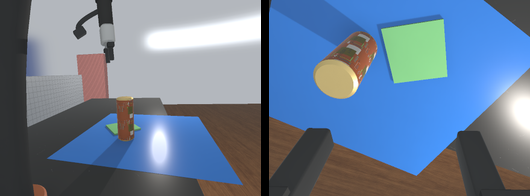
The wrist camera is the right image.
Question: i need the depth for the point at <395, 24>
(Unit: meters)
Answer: 0.319 m

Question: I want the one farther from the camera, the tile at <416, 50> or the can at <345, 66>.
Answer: the tile

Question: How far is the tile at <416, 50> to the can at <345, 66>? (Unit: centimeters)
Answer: 15.0 cm

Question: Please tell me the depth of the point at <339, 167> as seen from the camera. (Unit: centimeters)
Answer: 193.1 cm

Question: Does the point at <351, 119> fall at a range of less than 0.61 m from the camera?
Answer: yes

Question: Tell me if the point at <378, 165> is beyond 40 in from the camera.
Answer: yes

